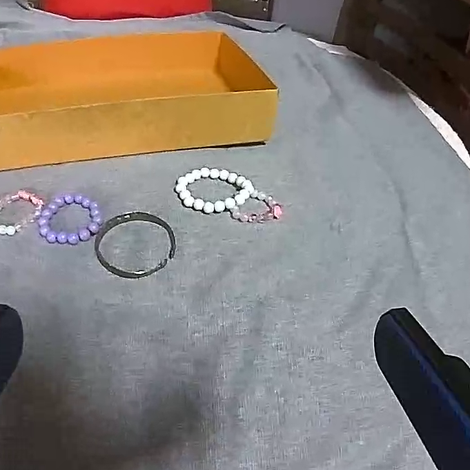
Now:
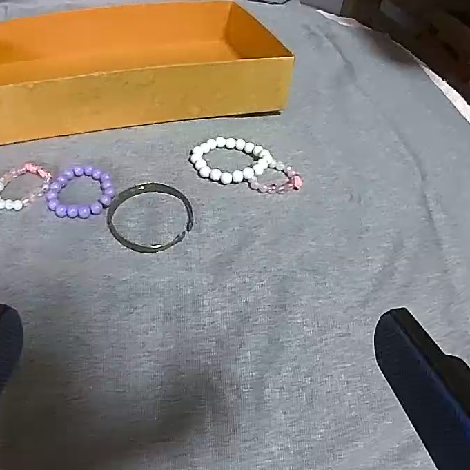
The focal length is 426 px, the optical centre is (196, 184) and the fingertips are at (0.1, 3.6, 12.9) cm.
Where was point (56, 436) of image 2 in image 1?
[47, 450]
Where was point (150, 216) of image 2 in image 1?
[135, 244]
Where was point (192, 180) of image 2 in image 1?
[176, 209]
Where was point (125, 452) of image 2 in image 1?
[111, 465]
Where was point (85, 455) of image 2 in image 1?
[74, 467]
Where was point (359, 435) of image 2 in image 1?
[331, 453]
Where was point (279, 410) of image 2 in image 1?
[253, 429]
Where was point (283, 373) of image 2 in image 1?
[257, 393]
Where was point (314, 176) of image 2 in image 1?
[295, 206]
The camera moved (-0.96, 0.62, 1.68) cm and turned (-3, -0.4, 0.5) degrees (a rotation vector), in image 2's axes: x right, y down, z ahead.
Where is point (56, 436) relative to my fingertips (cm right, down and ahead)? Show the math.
Same point in image 1: (47, 450)
Lens distortion: too large to triangulate
Depth by eye ≈ 19.9 cm
Right of the camera ≈ -7.8 cm
Down from the camera ≈ 14.1 cm
Offset = (right, down, depth) - fingertips = (-7.8, 14.1, 19.9) - (0.1, 3.6, 12.9) = (-7.9, 10.5, 7.0) cm
Between the fingers? no
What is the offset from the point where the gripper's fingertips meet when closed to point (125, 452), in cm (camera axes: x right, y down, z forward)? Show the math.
Same point in image 1: (111, 465)
Lens distortion: too large to triangulate
Depth by eye ≈ 19.7 cm
Right of the camera ≈ -3.9 cm
Down from the camera ≈ 14.6 cm
Offset = (right, down, depth) - fingertips = (-3.9, 14.6, 19.7) - (0.1, 3.6, 12.9) = (-4.0, 11.0, 6.8) cm
Between the fingers? no
